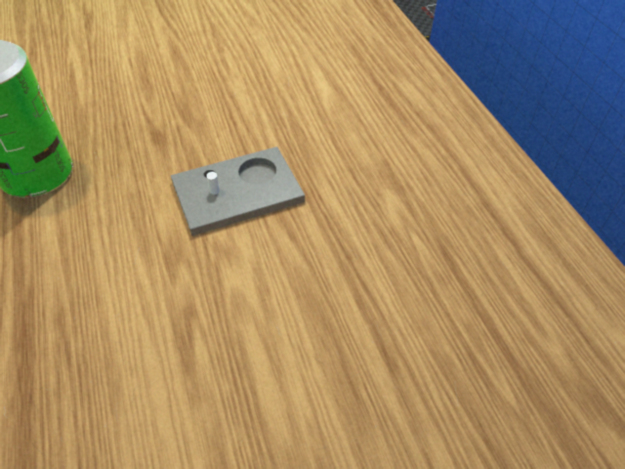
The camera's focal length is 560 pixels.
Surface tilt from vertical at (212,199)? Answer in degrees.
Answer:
89 degrees
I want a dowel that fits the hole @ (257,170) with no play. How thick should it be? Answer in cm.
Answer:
3.5 centimetres
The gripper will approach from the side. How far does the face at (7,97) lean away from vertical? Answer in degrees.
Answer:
0 degrees
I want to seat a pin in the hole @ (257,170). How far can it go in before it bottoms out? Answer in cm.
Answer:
0.8 centimetres
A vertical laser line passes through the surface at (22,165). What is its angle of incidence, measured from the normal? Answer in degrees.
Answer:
90 degrees
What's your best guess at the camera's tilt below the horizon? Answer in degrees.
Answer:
50 degrees
